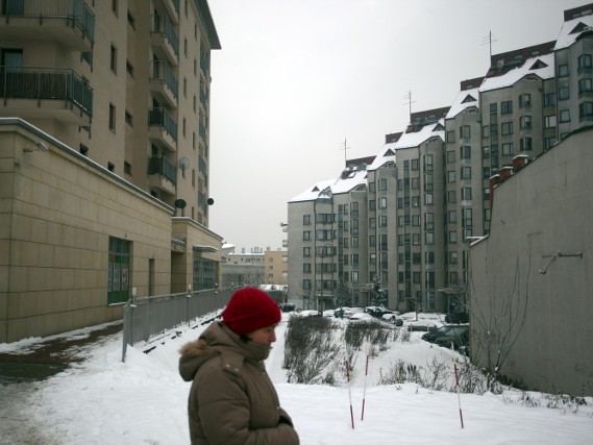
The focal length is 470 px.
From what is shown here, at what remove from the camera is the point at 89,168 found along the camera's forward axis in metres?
15.4

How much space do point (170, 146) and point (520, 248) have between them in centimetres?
2174

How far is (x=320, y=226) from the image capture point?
262 ft

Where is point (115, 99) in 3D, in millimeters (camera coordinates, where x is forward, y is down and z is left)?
(23130, -6041, 8902)

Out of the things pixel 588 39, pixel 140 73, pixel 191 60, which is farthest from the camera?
pixel 588 39

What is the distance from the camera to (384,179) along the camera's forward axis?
229 feet

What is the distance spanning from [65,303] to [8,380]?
573 centimetres

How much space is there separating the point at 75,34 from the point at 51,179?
24.0ft

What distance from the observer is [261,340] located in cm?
255

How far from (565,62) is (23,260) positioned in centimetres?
5746

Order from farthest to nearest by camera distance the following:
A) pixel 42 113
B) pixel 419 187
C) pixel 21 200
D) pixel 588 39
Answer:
pixel 419 187 > pixel 588 39 > pixel 42 113 > pixel 21 200

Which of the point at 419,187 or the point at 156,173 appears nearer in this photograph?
the point at 156,173

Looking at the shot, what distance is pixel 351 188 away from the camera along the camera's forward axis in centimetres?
7891

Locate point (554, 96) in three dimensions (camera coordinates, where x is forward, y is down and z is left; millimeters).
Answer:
(53950, -14808, -30361)

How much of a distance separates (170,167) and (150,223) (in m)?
8.89

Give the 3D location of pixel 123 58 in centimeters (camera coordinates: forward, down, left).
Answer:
(2427, -844, 892)

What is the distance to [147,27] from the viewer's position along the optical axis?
27849 mm

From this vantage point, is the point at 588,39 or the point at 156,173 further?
the point at 588,39

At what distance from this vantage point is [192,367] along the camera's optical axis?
7.77ft

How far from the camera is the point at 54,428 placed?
6403 millimetres

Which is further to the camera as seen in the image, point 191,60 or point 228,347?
point 191,60

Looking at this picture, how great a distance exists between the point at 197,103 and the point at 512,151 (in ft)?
128

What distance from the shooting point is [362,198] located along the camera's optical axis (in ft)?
249
